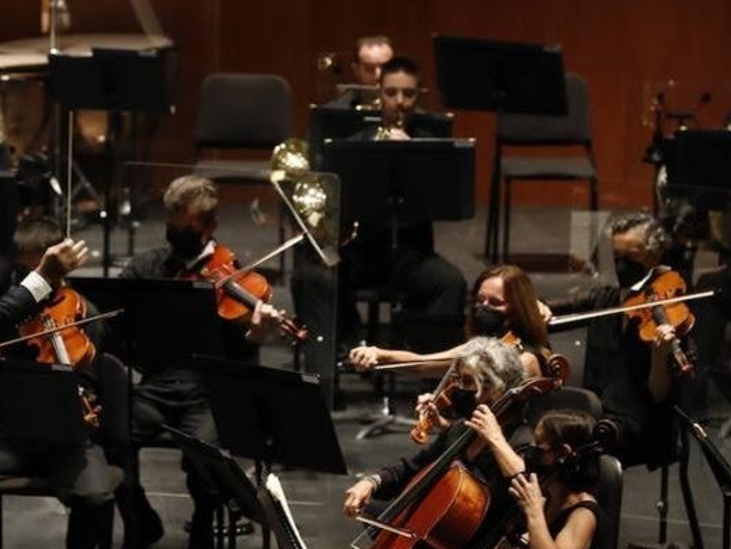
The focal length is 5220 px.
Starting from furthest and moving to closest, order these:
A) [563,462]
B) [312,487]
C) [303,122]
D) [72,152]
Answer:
1. [303,122]
2. [72,152]
3. [312,487]
4. [563,462]

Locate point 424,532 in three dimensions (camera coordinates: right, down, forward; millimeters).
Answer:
(143, 627, 12669)

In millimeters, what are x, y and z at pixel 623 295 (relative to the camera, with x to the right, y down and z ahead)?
(823, 67, 16639)

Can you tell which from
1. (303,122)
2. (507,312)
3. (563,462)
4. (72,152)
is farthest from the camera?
(303,122)

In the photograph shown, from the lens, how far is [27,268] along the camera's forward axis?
1800 centimetres

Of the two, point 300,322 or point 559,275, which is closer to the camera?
point 300,322

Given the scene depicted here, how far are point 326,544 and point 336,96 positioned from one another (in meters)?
5.96

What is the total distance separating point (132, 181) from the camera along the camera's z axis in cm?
2088

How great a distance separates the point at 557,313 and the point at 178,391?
4.25 ft

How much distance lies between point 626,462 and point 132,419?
1.59 meters

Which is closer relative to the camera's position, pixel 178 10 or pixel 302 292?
pixel 302 292

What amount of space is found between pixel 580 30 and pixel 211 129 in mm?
5019

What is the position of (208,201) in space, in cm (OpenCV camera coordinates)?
(-50, -23, 1656)

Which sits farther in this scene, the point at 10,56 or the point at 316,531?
the point at 10,56

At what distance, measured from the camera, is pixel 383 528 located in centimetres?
1274

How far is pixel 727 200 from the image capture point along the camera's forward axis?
59.0ft

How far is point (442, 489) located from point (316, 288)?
6.17 metres

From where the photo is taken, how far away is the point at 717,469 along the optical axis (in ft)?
42.9

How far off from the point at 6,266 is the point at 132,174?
2.08 m

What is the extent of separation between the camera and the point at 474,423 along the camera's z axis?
1271 centimetres

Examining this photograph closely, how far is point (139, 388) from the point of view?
54.6 ft

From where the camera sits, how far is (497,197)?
23314mm

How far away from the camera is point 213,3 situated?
24.4 metres
